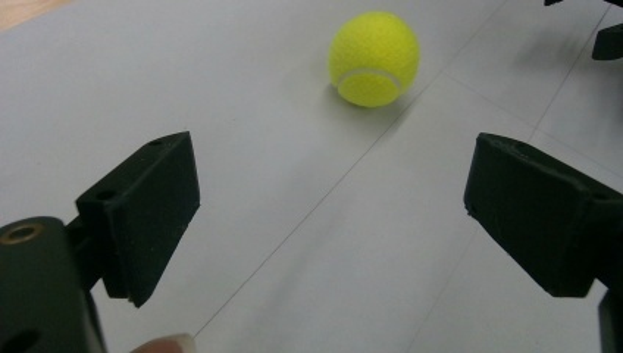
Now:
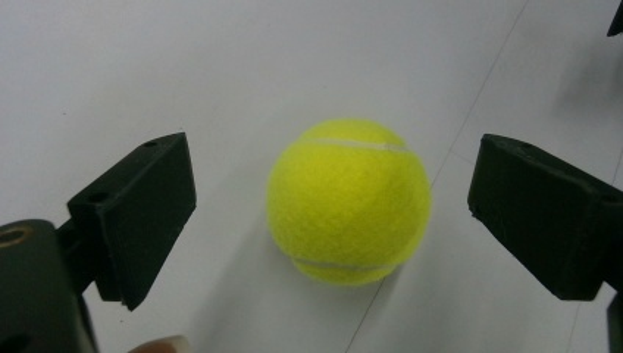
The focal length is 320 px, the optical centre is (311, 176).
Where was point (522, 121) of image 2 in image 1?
[491, 65]
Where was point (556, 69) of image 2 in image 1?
[518, 43]
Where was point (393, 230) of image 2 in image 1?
[396, 50]
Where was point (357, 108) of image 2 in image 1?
hidden
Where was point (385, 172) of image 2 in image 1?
[394, 25]
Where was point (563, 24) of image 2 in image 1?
[526, 21]
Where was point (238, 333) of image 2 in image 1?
[302, 134]
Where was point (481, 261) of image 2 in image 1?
[454, 127]
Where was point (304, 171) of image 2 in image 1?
[355, 23]
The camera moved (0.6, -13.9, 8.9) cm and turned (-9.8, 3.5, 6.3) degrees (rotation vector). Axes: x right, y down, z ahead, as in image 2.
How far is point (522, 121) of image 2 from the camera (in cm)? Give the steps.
In image 1: (491, 65)
Lens distortion: small
With the camera's turn undone = (491, 65) rotated by (9.8, -3.5, -6.3) degrees = (463, -16)
Disparity in y = -16 - 121 = -137 px
Pixels from centre = -16 - 176 = -192 px
Depth = (focal length * move down - pixels from centre * move ahead) / disparity = (320 * (-13.9) - (-192) * 8.9) / (-137) = (-4448 - (-1708.8)) / (-137) = -2739.2 / (-137) = 20.0 cm
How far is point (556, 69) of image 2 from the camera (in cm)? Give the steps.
In image 1: (518, 43)
Lens distortion: small
With the camera's turn undone = (518, 43) rotated by (9.8, -3.5, -6.3) degrees = (490, -43)
Disparity in y = -43 - 69 = -112 px
Pixels from centre = -43 - 176 = -219 px
Depth = (focal length * move down - pixels from centre * move ahead) / disparity = (320 * (-13.9) - (-219) * 8.9) / (-112) = (-4448 - (-1949.1)) / (-112) = -2498.9 / (-112) = 22.3 cm
